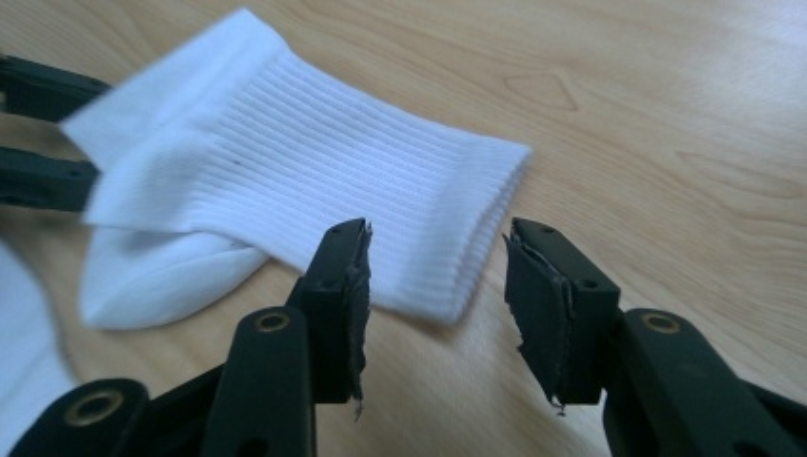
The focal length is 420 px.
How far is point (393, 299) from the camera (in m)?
0.135
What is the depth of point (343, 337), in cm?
7.2
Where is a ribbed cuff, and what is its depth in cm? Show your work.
Location: (429, 208)
Opposite edges: (212, 128), (489, 239)
Span in pixels = sqrt((489 - 212)**2 + (239 - 128)**2) = 298 px
Physical span ~ 11.1 cm
Depth = focal length * physical span / span in pixels = 420 * 11.1 / 298 = 15.6 cm
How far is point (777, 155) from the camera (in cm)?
13.7
